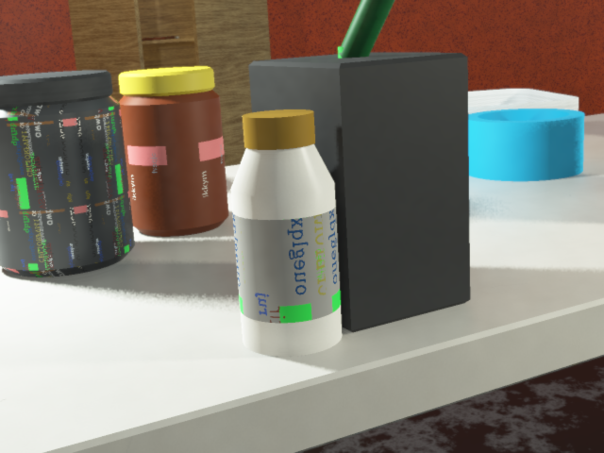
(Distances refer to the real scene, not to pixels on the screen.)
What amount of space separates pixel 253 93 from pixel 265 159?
0.291 ft

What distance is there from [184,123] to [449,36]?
11.293ft

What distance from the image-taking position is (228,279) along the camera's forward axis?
1.531 ft

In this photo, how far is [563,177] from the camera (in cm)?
68.8

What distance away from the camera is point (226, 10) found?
2.487m

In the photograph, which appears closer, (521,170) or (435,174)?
(435,174)

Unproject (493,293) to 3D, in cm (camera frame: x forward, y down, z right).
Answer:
(41.9, 3.3, 9.5)

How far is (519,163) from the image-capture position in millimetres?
682

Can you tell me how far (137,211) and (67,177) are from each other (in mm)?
99

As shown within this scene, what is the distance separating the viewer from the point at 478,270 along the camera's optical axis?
45.7 centimetres

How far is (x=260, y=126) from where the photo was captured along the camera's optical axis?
1.117 ft

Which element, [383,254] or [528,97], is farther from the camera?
[528,97]

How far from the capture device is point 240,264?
1.173 ft

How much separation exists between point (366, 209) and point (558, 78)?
3908mm

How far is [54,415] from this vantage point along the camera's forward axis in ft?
1.025

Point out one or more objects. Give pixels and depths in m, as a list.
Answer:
- bottle [286, 238]: 0.342 m

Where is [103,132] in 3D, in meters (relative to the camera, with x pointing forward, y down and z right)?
(0.488, -0.054, -0.115)

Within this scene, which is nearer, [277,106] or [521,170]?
[277,106]
